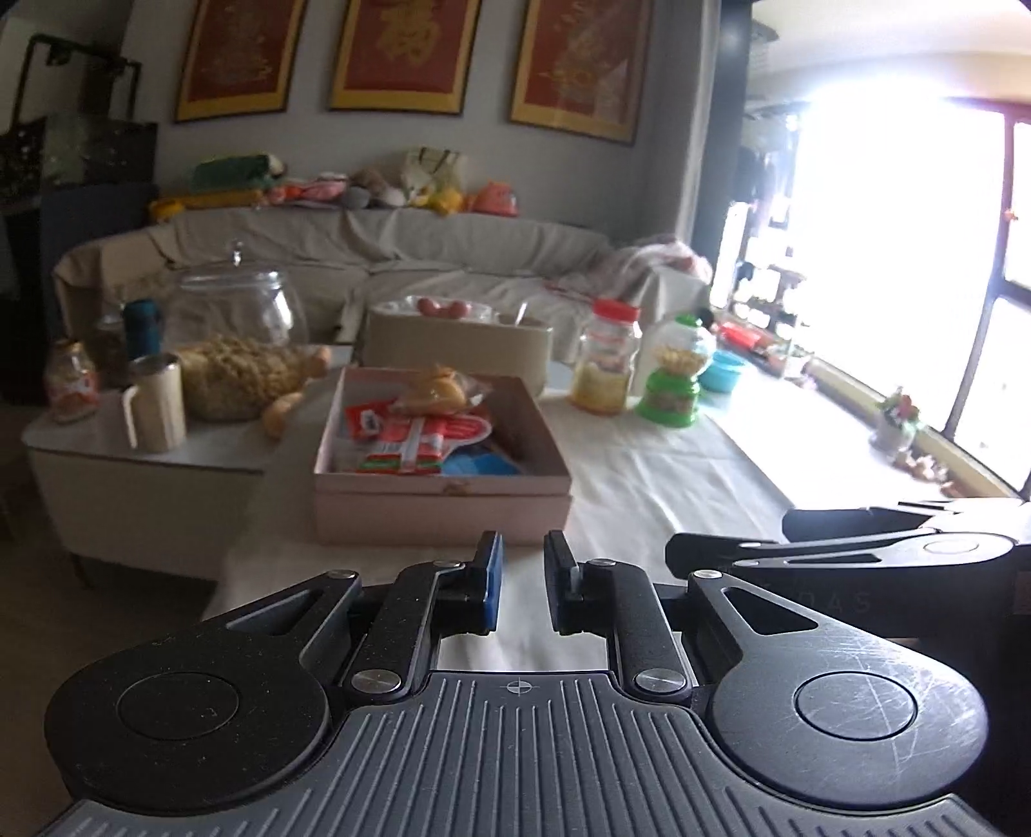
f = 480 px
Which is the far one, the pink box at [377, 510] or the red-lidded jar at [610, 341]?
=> The red-lidded jar.
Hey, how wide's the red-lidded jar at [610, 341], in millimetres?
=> 78 millimetres.
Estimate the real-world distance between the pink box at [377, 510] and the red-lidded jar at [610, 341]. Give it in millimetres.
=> 399 millimetres.
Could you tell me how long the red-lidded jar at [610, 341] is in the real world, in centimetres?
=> 15.5 centimetres.
